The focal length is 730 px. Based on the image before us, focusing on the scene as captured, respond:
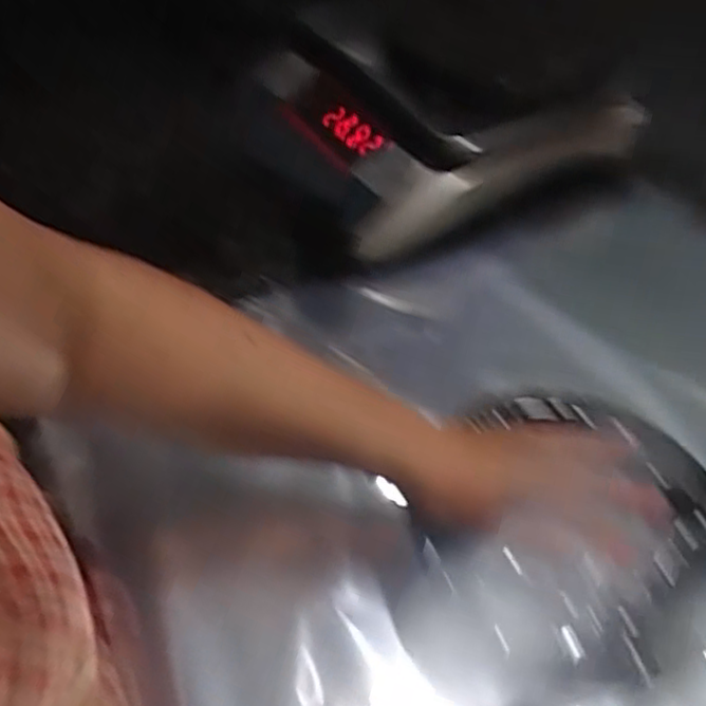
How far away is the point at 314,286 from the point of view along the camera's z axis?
61.4cm

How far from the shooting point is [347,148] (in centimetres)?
66.1

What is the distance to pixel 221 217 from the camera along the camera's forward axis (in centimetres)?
61.3

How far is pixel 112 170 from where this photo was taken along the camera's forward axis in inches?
24.35

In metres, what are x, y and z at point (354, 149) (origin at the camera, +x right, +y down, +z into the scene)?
(0.001, -0.182, 0.660)

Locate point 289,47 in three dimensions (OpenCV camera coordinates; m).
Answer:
(-0.065, -0.312, 0.756)

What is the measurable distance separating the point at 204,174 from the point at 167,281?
0.896 ft

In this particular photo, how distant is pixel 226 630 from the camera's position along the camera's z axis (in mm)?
430

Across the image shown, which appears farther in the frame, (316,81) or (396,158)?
(316,81)

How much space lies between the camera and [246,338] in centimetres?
37.6

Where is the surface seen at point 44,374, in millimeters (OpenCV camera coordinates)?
(-138, 10, 331)

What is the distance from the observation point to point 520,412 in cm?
46.8

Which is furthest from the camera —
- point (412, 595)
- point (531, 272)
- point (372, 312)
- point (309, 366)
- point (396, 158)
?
point (531, 272)

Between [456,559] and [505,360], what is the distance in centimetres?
27.6

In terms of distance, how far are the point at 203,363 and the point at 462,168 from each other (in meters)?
0.335

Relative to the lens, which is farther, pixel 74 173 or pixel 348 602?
pixel 74 173

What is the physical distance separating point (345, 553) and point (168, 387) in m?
0.163

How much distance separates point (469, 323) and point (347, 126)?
0.697 feet

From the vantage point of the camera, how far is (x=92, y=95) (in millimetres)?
673

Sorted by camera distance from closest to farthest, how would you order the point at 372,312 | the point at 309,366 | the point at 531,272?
the point at 309,366 < the point at 372,312 < the point at 531,272

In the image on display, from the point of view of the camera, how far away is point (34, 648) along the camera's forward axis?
0.680ft

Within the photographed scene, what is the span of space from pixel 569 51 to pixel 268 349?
477mm

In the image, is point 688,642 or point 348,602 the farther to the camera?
point 348,602
